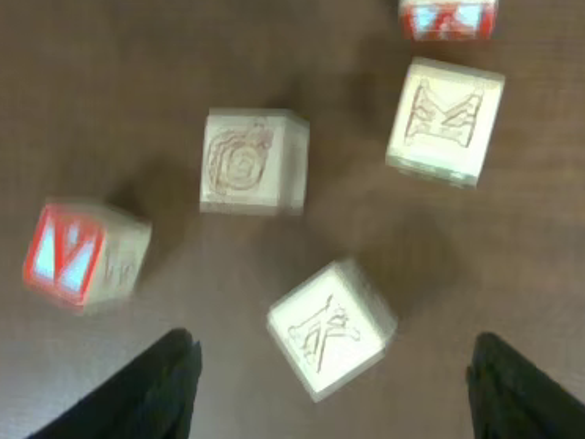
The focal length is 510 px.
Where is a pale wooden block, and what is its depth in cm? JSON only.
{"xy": [332, 321], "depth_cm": 16.4}
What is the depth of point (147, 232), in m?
0.212
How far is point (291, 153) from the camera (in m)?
0.181
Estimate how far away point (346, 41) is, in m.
0.206
